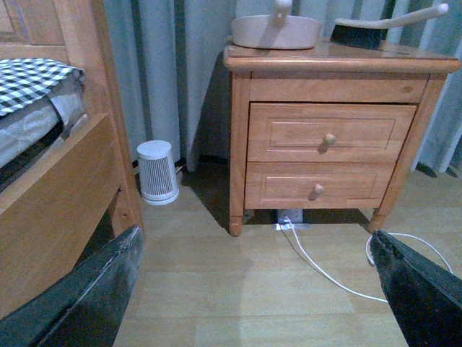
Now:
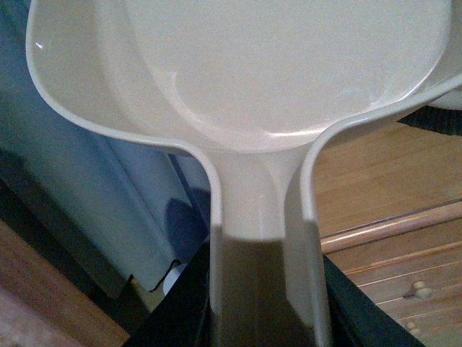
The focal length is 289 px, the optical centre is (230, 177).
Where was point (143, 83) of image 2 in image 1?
out of view
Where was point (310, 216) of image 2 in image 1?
moved
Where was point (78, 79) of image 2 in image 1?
out of view
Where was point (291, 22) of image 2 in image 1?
out of view
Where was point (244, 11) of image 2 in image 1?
out of view
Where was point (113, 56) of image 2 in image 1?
out of view
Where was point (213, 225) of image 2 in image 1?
moved
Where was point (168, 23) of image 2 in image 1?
out of view
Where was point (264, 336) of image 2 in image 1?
moved
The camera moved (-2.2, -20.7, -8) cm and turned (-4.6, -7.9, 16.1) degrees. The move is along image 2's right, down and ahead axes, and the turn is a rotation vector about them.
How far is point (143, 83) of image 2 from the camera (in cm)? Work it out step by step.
Same point in image 1: out of view, so can't triangulate
Depth by eye ≈ 18.3 cm
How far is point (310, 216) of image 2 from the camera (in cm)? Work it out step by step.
Same point in image 1: it moved, so can't triangulate
Depth by eye ≈ 7.4 cm
